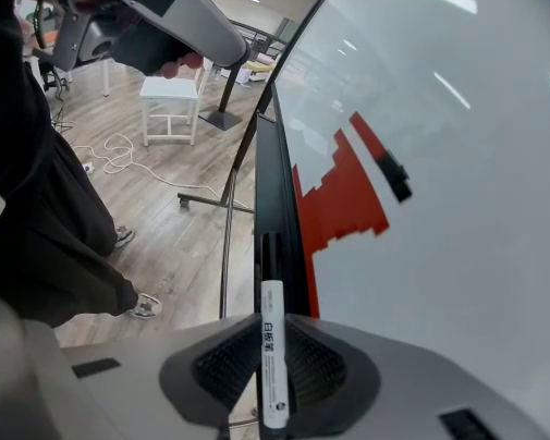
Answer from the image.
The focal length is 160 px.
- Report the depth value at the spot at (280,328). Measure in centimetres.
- 10.3 cm.
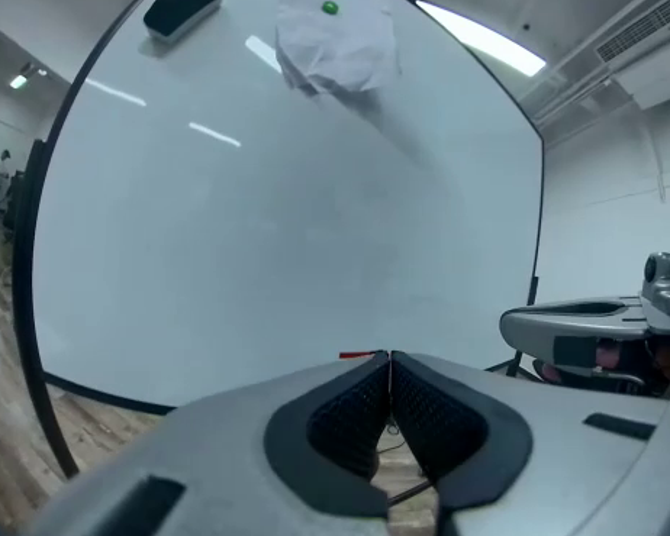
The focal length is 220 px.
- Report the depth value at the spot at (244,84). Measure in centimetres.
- 24.2 cm.
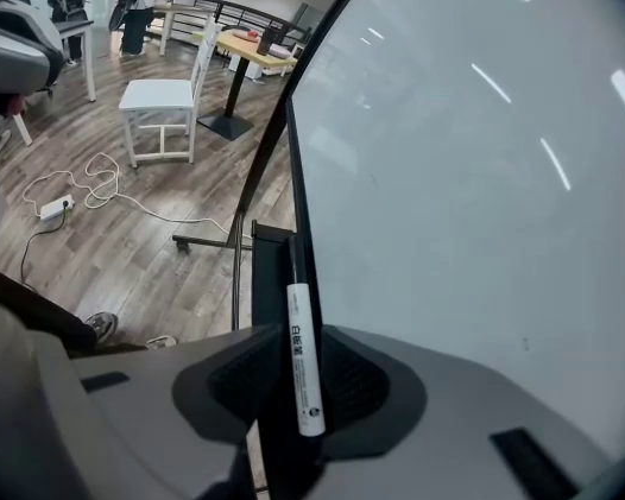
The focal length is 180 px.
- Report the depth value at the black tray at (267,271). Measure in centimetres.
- 13.2 cm.
